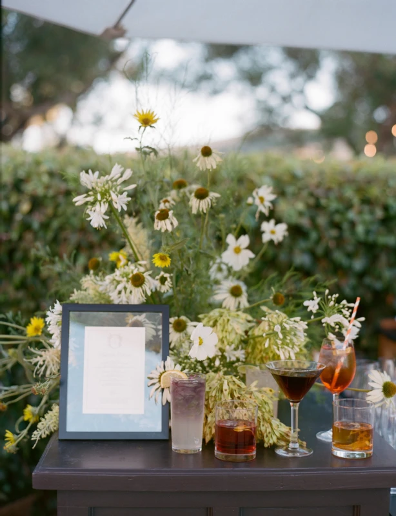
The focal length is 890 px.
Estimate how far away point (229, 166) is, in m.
2.23
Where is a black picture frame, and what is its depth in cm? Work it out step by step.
Pixel: (66, 371)
Opposite edges: (108, 438), (114, 304)
Span in pixels = √((114 - 108)² + (438 - 304)²) = 134 px
Real span ≈ 27.2 cm
Distance = focal length × real span / span in pixels = 890 × 27.2 / 134 = 180.7 cm
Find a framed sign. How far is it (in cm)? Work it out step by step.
Pixel: (111, 371)
Opposite edges: (106, 438), (116, 305)
Span in pixels = √((116 - 106)² + (438 - 305)²) = 133 px
Real span ≈ 27.1 cm
Distance = focal length × real span / span in pixels = 890 × 27.1 / 133 = 181.3 cm
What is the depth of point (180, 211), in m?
2.03
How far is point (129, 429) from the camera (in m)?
1.78
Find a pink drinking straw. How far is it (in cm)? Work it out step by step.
Pixel: (351, 323)
Opposite edges: (344, 349), (358, 297)
Span in pixels = √((358 - 344)² + (349 - 297)²) = 54 px
Real span ≈ 10.9 cm
Distance = focal length × real span / span in pixels = 890 × 10.9 / 54 = 179.6 cm
